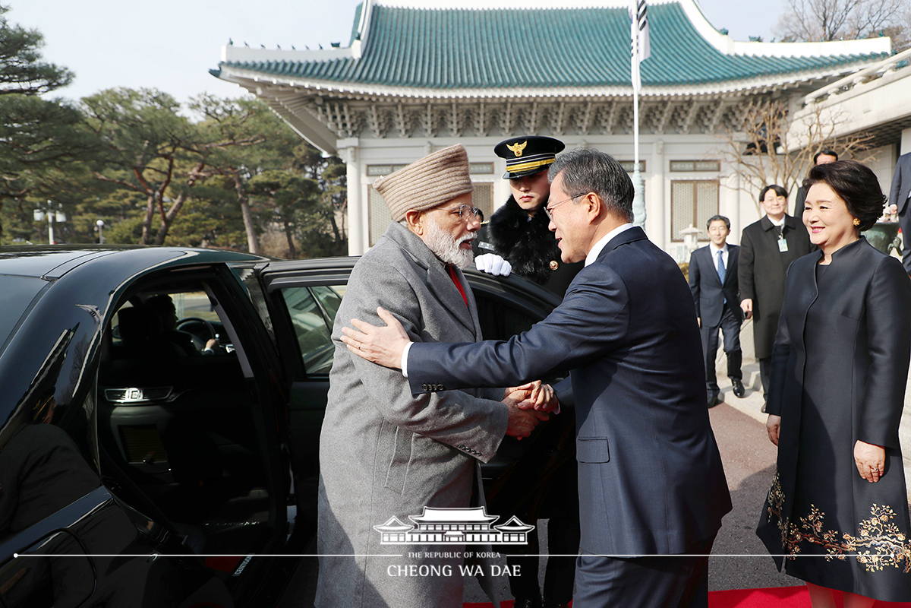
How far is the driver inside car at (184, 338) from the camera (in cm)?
259.4
